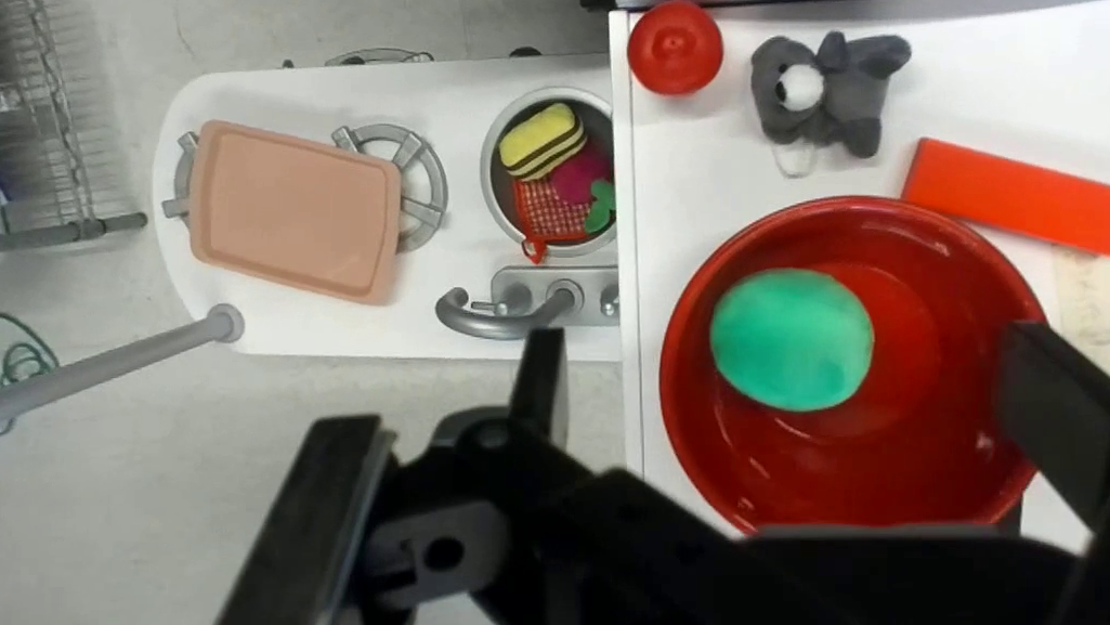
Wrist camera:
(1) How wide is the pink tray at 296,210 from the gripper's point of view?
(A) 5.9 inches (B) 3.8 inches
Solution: (A)
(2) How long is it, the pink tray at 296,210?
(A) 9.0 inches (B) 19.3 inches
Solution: (A)
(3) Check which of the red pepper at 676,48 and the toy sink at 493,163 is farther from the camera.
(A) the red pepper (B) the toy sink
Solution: (B)
